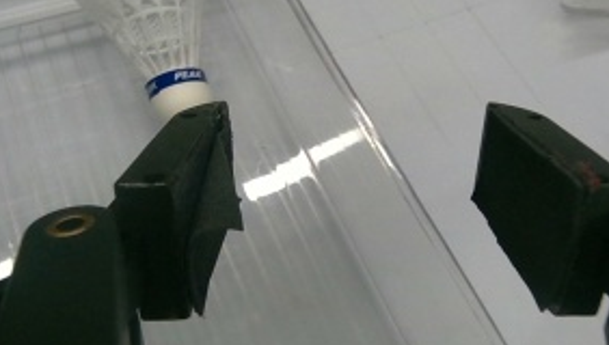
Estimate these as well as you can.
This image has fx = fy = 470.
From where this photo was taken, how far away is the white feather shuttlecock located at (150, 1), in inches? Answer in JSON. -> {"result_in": 7.6}
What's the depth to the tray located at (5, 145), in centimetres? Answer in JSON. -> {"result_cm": 21.2}
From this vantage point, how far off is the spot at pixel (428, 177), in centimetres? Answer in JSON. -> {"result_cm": 22.0}
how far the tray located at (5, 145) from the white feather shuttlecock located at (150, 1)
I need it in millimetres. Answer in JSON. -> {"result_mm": 92}
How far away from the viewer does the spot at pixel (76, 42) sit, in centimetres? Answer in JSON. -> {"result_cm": 23.7}
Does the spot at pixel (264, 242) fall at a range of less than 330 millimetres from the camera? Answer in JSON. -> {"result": true}
